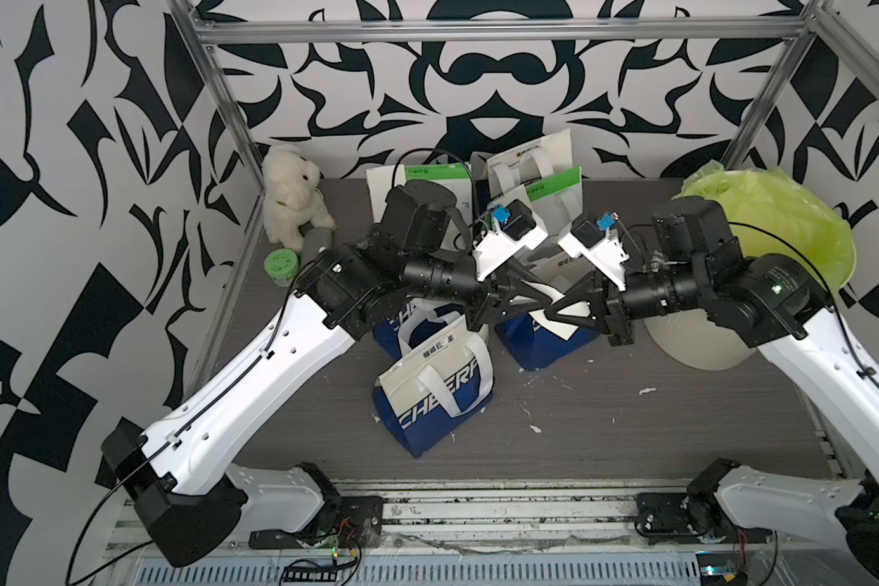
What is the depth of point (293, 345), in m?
0.425
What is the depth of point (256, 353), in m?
0.424
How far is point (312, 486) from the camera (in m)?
0.639
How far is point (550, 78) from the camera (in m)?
1.074
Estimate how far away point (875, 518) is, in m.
0.442
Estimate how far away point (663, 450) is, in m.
0.822
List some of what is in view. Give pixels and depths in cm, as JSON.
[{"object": "white plush bear toy", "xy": [293, 197], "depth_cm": 97.9}]
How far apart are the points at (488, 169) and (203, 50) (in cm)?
63.2
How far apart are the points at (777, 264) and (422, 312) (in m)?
0.523
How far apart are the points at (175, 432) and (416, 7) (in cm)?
83.1
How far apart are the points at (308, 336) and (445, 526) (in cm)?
50.7
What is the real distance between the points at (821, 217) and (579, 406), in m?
0.513
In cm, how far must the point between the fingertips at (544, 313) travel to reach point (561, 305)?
3.0
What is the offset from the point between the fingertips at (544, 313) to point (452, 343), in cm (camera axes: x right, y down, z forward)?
-11.9, 6.0, 9.6
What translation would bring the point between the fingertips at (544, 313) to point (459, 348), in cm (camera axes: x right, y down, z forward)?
-11.0, 7.1, 11.1
